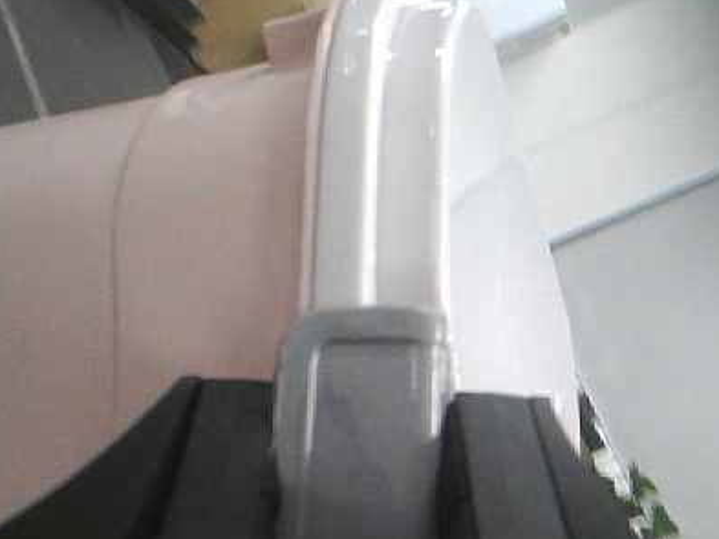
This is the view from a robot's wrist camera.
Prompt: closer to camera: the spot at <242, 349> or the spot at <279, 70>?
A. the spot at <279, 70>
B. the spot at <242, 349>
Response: B.

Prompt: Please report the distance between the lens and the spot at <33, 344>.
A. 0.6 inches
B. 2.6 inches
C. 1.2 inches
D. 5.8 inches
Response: D.

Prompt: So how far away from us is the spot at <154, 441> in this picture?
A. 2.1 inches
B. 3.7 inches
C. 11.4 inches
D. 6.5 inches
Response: B.

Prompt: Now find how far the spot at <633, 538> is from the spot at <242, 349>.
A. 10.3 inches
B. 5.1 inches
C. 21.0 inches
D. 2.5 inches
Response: D.

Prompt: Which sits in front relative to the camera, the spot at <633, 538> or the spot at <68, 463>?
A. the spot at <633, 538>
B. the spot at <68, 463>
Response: A.

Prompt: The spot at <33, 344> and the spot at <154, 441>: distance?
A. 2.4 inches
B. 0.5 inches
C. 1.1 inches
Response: A.

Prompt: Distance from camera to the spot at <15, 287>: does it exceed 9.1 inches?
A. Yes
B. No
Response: B.

